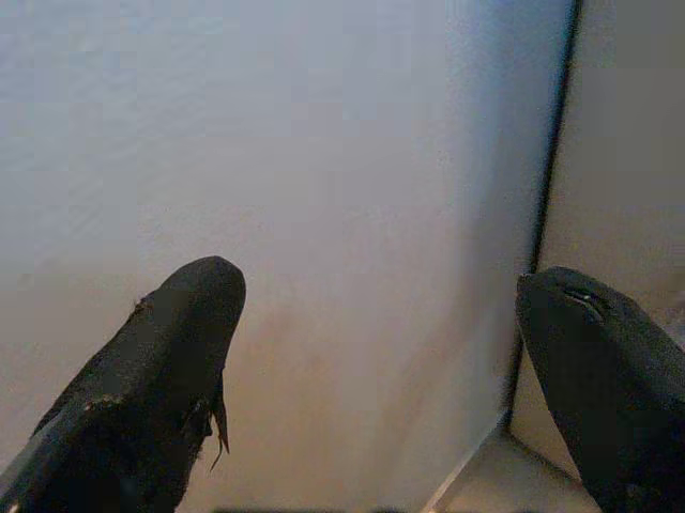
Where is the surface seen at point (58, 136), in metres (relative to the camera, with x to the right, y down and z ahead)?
(-0.092, -0.039, 0.138)

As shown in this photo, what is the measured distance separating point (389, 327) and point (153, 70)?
254 mm

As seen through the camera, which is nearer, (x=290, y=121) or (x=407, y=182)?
(x=290, y=121)

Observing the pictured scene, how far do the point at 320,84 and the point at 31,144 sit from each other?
120 mm

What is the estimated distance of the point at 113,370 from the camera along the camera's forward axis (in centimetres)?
6.2

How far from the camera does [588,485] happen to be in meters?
0.07

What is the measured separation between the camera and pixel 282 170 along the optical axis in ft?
0.68

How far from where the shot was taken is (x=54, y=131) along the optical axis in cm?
13.7

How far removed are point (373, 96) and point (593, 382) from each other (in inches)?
7.65

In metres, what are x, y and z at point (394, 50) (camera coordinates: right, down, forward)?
(0.026, -0.110, 0.230)

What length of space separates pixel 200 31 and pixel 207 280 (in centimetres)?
11.5

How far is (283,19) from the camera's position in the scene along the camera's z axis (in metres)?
0.18

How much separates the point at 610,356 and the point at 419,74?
0.721 ft

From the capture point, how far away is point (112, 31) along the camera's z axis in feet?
0.45

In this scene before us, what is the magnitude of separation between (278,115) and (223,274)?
12.2 centimetres

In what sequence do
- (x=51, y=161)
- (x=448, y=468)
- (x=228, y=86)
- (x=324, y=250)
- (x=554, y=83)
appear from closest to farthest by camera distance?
(x=51, y=161) < (x=228, y=86) < (x=324, y=250) < (x=554, y=83) < (x=448, y=468)

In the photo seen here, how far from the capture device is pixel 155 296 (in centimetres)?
7.9

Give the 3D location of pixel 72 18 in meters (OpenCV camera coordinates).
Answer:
(-0.082, -0.072, 0.129)

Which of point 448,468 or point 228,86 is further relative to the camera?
point 448,468

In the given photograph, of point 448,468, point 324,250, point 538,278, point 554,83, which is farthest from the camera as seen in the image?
point 448,468

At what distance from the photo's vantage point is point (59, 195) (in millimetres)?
144

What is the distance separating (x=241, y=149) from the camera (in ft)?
0.61

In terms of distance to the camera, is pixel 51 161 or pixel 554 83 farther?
pixel 554 83
